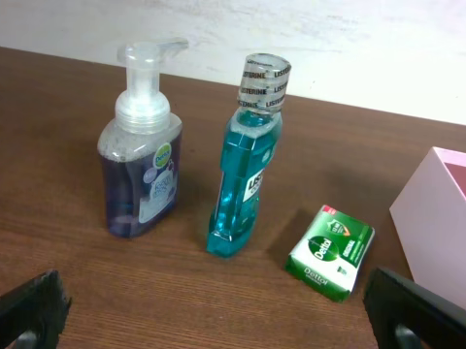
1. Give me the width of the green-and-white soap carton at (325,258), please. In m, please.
0.052 metres or so.
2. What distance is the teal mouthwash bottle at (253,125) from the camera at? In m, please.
About 0.214 metres.
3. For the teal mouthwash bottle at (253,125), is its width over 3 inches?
No.
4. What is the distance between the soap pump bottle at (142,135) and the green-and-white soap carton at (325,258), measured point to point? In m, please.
About 0.185 metres apart.
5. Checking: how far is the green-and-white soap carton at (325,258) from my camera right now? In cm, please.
It's about 27.3 centimetres away.
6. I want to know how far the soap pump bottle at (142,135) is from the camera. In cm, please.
23.6 centimetres or so.
